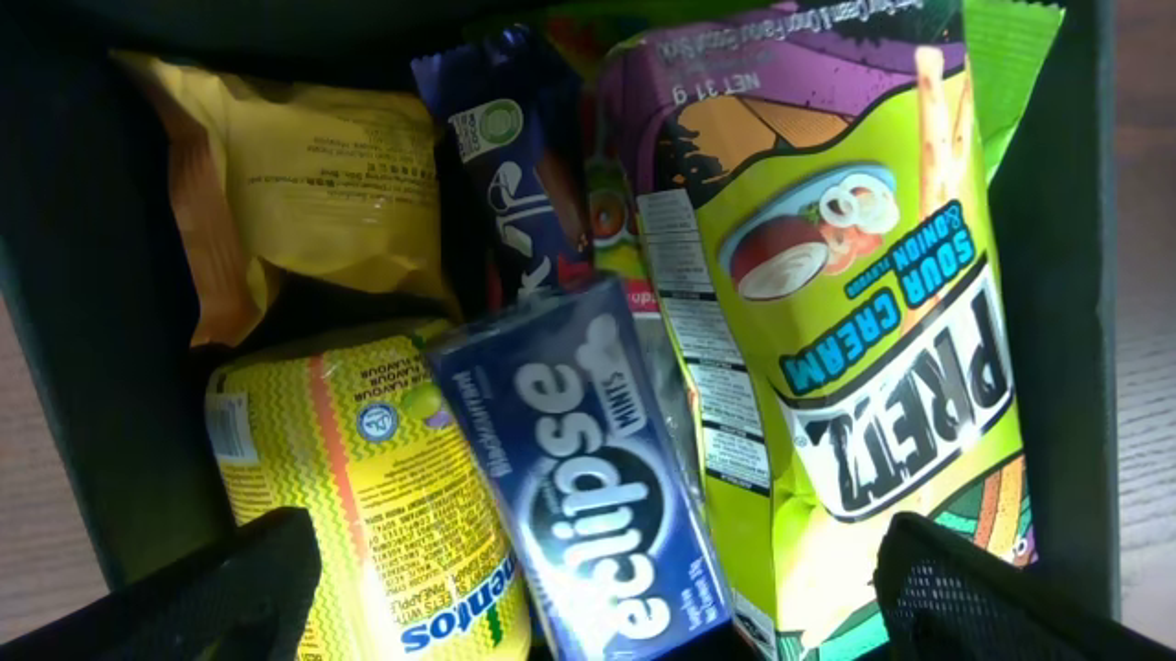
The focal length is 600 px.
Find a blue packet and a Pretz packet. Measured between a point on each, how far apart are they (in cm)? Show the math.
Blue packet: at (541, 368), depth ≈ 10.7 cm
Pretz packet: at (791, 109), depth ≈ 11.0 cm
Difference across the image ≈ 6.6 cm
Depth difference = 11.0 - 10.7 = 0.3 cm
Distance = √(difference across the image² + depth difference²) = √(6.6² + 0.3²) = 6.6 cm
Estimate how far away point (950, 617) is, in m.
0.077
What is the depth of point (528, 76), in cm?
12.7
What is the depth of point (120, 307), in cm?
10.9
